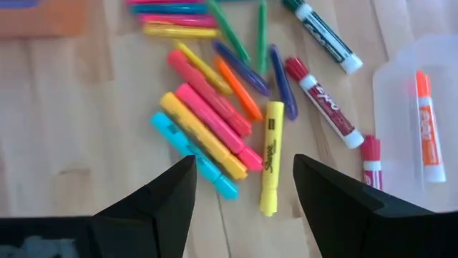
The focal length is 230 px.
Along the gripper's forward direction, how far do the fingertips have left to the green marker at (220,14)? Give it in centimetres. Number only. 19.4
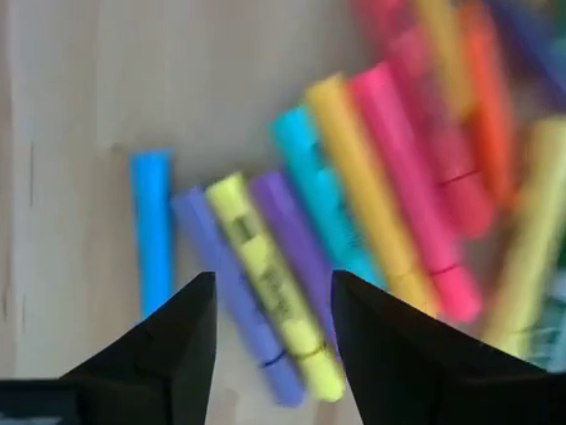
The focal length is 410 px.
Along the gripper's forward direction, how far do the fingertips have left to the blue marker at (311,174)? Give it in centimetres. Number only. 7.7
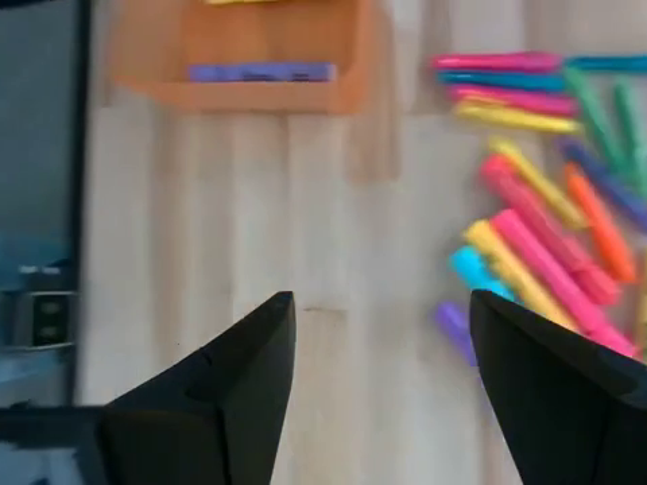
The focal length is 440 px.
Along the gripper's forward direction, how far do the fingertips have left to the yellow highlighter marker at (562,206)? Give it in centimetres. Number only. 18.1
